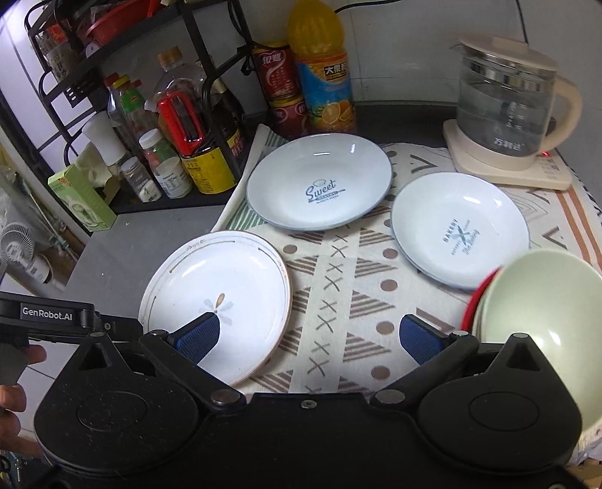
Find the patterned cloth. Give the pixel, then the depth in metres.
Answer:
(338,301), 0.294 metres

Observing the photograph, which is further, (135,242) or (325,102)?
(135,242)

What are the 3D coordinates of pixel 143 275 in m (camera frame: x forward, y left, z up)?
(0.392, 0.263, -0.044)

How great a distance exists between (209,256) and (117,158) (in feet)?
0.99

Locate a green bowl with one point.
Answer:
(542, 331)

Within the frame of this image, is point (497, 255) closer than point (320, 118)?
Yes

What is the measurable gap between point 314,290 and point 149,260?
28.7 cm

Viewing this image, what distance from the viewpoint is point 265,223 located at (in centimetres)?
38.6

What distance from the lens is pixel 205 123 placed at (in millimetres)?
348

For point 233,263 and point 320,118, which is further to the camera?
point 320,118

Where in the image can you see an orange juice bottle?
[323,71]

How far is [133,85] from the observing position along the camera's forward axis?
0.35m

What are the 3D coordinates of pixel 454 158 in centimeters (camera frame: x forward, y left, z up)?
(36.6, -22.0, 13.5)

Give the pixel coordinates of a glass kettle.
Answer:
[507, 109]

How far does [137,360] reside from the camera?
0.07m

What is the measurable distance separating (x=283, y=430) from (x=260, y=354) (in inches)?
8.98

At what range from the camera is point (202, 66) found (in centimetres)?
28.2

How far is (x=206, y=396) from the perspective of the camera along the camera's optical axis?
5.5 cm

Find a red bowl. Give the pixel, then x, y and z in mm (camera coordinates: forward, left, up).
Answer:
(475, 301), at (186, -128, -41)

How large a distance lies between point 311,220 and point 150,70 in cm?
47.4

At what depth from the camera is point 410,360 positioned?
24.2cm

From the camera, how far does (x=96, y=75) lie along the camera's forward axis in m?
0.41
